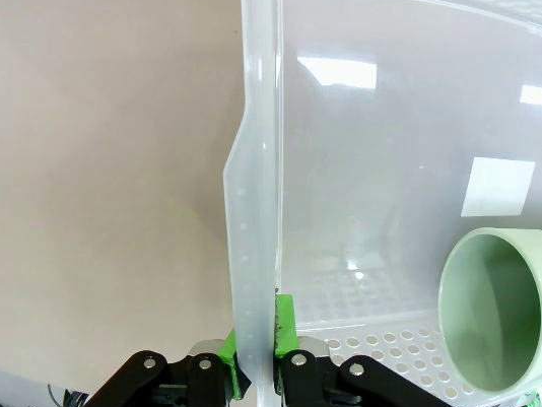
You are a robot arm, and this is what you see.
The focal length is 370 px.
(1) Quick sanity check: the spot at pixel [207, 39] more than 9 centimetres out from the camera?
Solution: yes
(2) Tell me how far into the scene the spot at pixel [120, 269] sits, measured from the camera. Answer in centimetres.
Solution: about 23.4 centimetres
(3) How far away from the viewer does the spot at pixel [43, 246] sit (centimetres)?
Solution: about 22.7 centimetres
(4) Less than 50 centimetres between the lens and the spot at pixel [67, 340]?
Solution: yes
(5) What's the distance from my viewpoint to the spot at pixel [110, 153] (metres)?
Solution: about 0.196 metres
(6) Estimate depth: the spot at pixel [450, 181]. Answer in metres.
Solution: about 0.193 metres
